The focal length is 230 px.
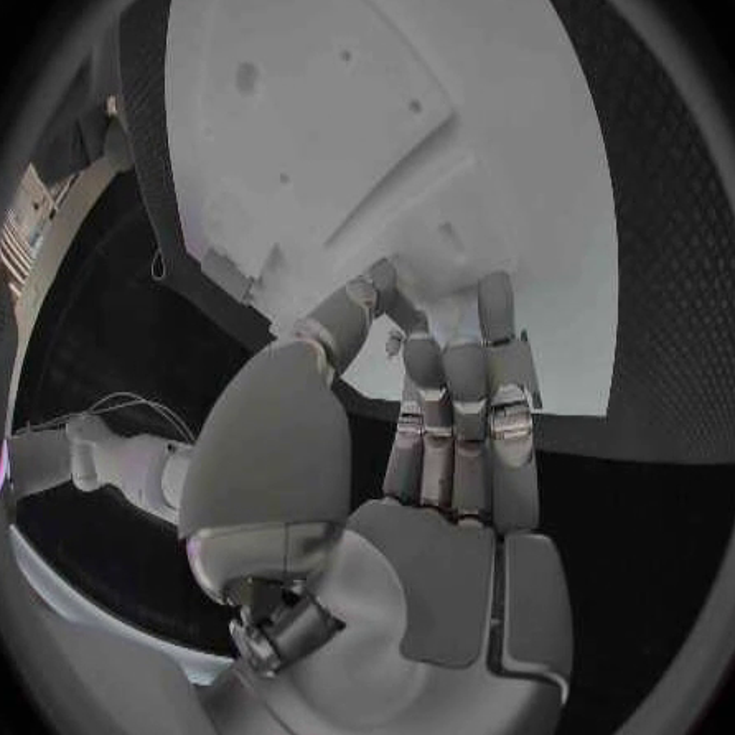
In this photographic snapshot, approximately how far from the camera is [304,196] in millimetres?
117

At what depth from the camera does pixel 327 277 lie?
0.605 feet

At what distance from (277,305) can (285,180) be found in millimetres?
172

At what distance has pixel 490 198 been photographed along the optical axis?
78mm

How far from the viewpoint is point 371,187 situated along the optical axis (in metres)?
0.096

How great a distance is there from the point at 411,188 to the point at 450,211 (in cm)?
2.3

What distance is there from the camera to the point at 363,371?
0.330 meters

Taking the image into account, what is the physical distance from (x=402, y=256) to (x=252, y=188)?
0.357ft

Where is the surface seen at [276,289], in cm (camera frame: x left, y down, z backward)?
(10.3, -7.1, -23.8)

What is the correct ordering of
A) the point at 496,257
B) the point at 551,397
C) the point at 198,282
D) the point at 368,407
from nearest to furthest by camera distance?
the point at 496,257
the point at 551,397
the point at 198,282
the point at 368,407

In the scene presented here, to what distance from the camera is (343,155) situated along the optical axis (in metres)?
0.088

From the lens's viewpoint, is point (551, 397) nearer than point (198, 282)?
Yes

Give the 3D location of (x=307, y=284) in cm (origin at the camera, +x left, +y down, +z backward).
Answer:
(5.6, -6.3, -20.4)

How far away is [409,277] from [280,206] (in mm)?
93

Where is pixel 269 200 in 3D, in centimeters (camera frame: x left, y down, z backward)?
(6.6, -9.0, -12.9)

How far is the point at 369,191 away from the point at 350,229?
0.127 feet

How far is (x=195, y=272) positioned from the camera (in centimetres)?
32.7

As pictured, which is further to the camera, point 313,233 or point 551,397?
point 551,397

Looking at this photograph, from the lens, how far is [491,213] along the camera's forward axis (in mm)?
82

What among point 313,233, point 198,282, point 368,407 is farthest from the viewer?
point 368,407

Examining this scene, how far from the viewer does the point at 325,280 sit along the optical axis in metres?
0.189

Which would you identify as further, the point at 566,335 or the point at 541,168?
the point at 566,335

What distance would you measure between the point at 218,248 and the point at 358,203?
175mm
